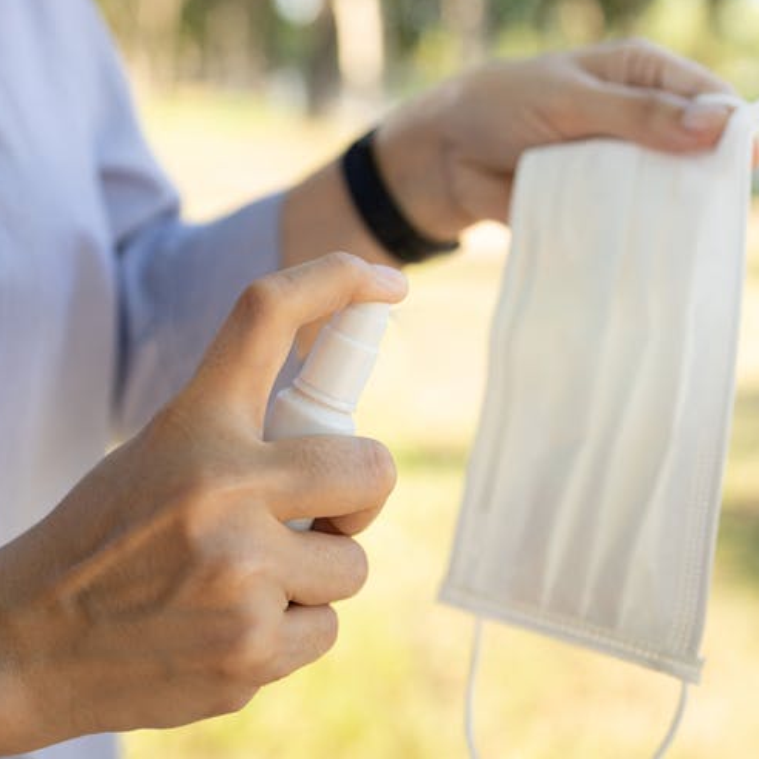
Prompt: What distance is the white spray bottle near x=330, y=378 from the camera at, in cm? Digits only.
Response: 51.0

